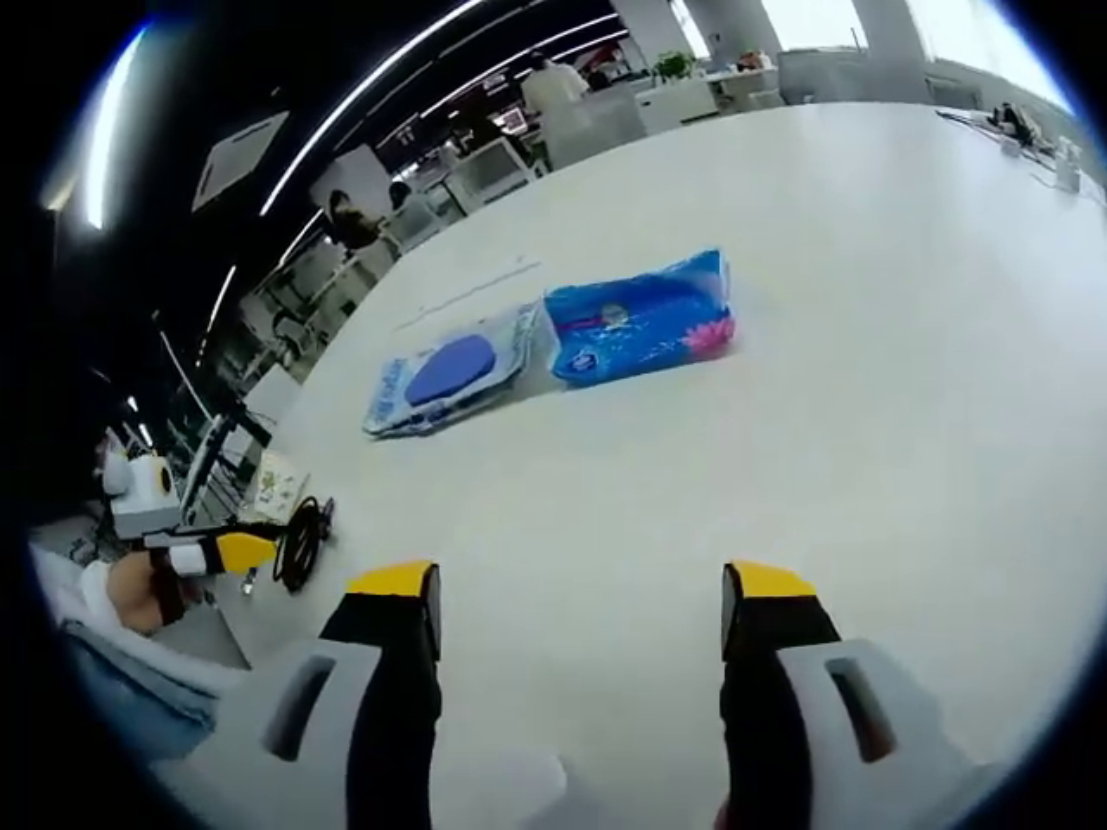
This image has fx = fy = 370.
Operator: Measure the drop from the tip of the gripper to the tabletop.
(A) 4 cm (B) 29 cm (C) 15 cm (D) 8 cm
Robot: (A) 4 cm
